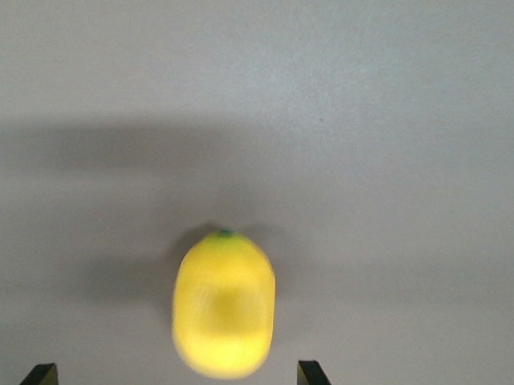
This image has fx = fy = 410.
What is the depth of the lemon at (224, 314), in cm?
23.5
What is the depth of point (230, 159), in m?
0.250
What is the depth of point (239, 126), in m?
0.244
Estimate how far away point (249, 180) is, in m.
0.252
